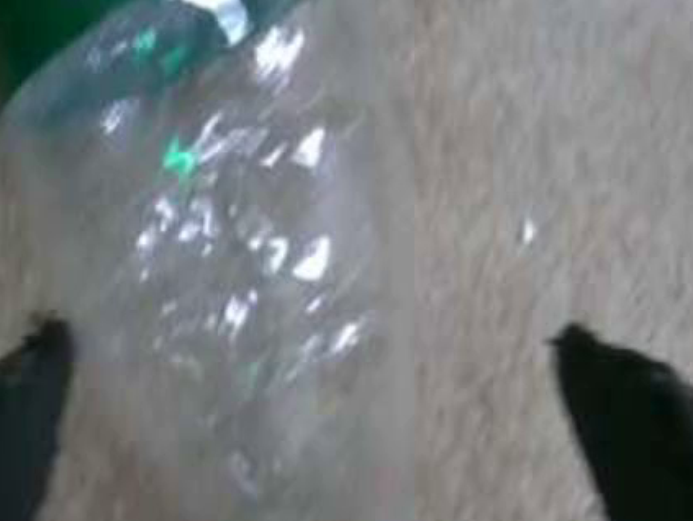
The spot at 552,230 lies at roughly 19.6 centimetres from the camera.
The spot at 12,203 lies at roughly 14.5 centimetres from the camera.
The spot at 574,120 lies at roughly 20.5 centimetres from the camera.
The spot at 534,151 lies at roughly 19.8 centimetres from the camera.
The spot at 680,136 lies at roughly 21.8 centimetres from the camera.
